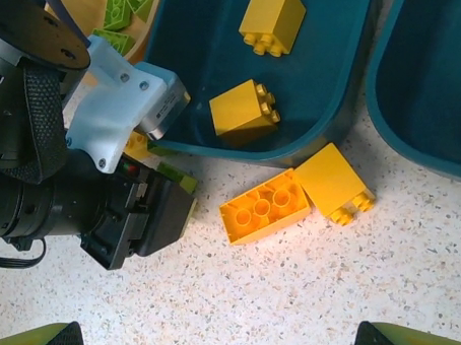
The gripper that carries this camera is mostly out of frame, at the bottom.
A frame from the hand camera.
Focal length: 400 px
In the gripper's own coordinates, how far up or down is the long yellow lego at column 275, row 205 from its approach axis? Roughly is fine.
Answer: The up/down move of the end effector in its own frame that lines it up with the long yellow lego at column 275, row 205 is 0.06 metres down.
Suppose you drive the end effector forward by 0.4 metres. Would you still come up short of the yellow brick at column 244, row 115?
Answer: No
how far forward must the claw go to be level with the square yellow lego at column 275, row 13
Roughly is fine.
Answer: Looks like 0.25 metres.
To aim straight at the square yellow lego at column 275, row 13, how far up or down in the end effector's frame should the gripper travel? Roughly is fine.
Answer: Estimate: 0.06 metres up.
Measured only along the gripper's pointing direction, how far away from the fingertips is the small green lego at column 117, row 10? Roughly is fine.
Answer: Looks like 0.40 metres.
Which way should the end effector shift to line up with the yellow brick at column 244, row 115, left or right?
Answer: That's right.
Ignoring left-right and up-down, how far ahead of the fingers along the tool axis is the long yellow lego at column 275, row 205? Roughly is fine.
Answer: About 0.18 metres, forward only.
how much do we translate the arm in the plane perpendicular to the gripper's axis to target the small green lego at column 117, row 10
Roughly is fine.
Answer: Go 0.11 metres to the left and 0.06 metres up.
